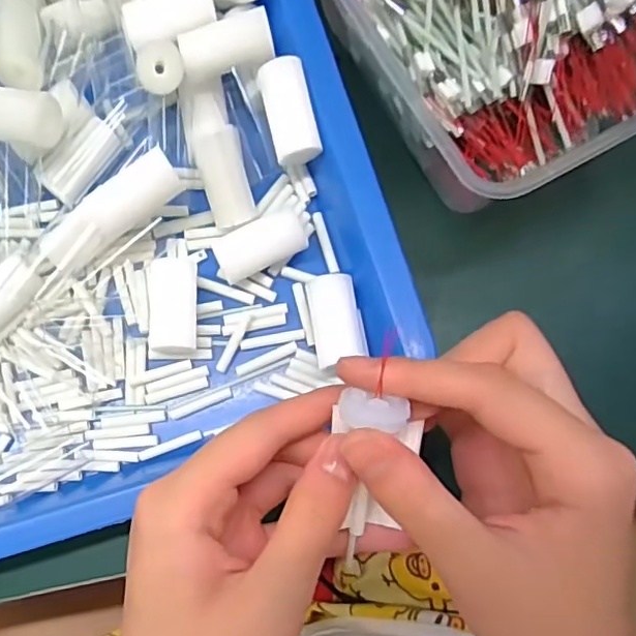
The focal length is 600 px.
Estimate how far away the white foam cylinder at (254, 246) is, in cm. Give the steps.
Endpoints: (217, 263), (307, 224)
Actual size ≈ 4.5 cm
Size in pixels = √((307 − 217)² + (263 − 224)²) = 98 px
Distance = focal length × actual size / size in pixels = 600 × 4.5 / 98 = 27.6 cm
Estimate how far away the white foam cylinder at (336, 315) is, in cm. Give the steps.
Endpoints: (317, 276), (334, 365)
Actual size ≈ 4.1 cm
Size in pixels = √((334 − 317)² + (365 − 276)²) = 91 px
Distance = focal length × actual size / size in pixels = 600 × 4.1 / 91 = 27.0 cm
